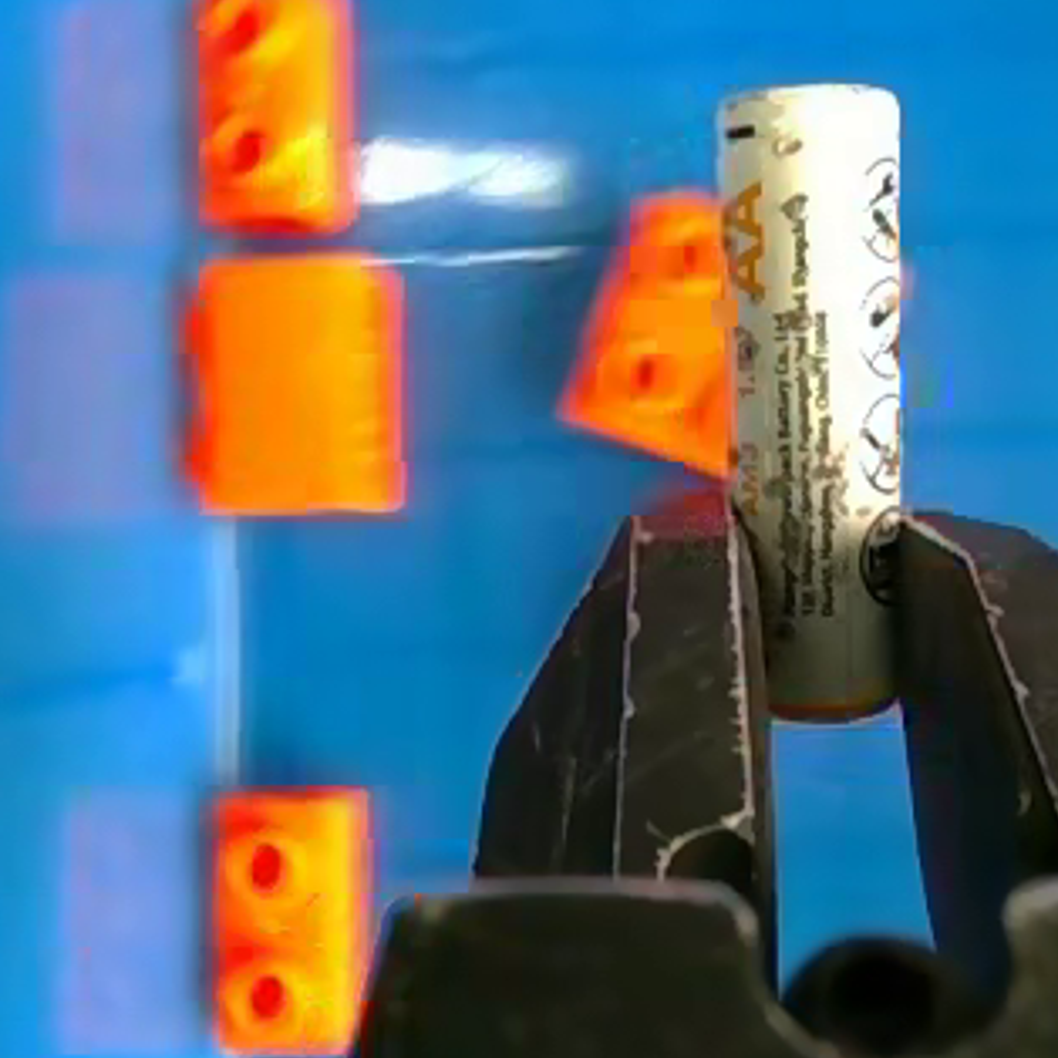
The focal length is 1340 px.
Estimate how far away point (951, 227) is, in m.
0.158
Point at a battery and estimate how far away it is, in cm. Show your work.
Pixel: (810, 160)
Endpoints: (807, 89), (820, 719)
Span in pixels = √((820 - 807)² + (719 - 89)²) = 630 px
Real span ≈ 5.0 cm
Depth = focal length × real span / span in pixels = 1340 × 5.0 / 630 = 10.6 cm
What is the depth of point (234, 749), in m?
0.157
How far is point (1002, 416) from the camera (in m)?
0.154
